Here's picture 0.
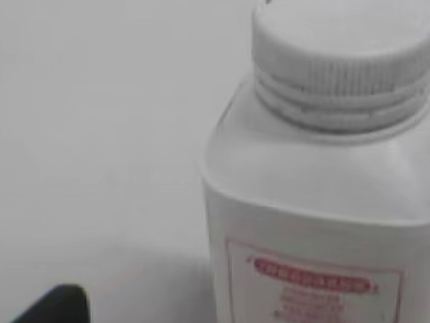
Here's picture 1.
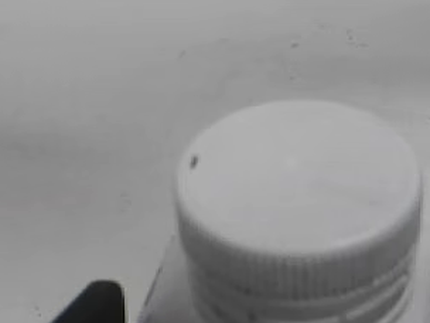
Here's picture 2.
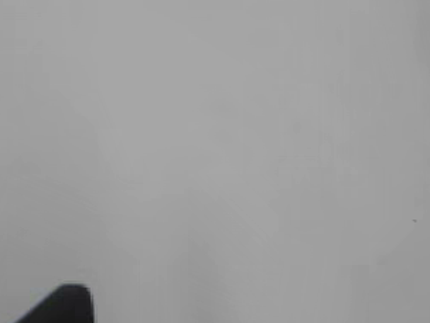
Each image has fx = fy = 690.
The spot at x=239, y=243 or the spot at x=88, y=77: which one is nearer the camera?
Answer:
spot at x=239, y=243
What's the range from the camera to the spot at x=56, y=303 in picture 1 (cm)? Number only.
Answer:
24.3
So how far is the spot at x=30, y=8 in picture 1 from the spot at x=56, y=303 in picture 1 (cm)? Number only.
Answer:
24.2
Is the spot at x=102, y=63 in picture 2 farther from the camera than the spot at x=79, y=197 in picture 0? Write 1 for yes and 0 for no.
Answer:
1
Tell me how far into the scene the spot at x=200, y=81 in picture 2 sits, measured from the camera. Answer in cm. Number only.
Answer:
49.3
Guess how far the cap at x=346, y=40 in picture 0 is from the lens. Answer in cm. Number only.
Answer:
12.6
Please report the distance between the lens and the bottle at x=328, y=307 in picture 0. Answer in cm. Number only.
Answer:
14.7
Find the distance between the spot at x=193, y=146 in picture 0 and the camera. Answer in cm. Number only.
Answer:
29.2
